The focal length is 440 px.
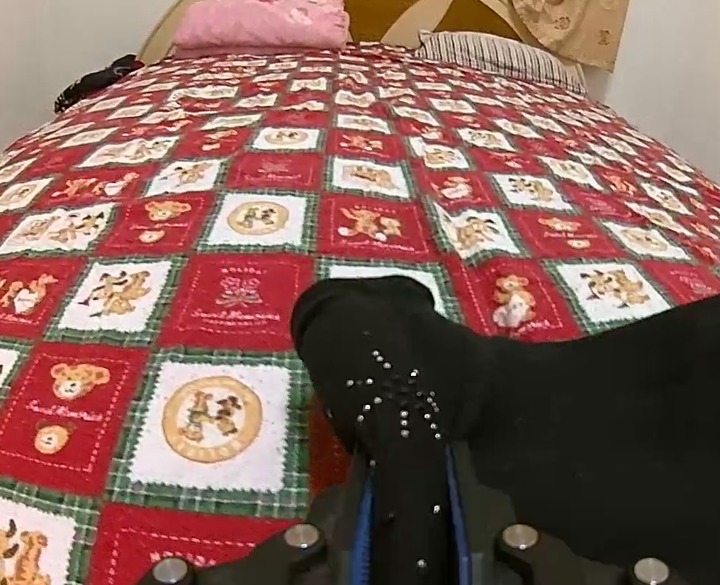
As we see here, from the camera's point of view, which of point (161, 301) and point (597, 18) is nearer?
point (161, 301)

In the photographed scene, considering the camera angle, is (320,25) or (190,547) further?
(320,25)

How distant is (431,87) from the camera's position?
2.876 feet

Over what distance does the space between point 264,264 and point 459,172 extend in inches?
10.35

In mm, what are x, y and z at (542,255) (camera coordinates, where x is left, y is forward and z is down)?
(-145, 329, -32)

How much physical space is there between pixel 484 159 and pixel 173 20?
162.1 cm

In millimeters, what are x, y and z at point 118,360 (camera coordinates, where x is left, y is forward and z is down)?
(144, 228, 36)

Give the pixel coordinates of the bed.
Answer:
(91, 256)

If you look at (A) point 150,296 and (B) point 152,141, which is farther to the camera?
(B) point 152,141

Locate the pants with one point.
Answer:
[672,426]

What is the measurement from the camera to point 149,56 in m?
1.50

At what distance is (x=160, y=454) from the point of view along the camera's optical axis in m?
0.18

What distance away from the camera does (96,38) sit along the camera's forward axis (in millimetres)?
1404

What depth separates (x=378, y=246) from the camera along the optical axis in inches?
13.03

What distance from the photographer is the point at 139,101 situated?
748 millimetres

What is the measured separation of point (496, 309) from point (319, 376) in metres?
0.16

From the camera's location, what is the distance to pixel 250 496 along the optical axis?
0.17 m

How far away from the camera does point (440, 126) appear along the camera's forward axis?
2.060 ft

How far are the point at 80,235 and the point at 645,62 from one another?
7.106 ft
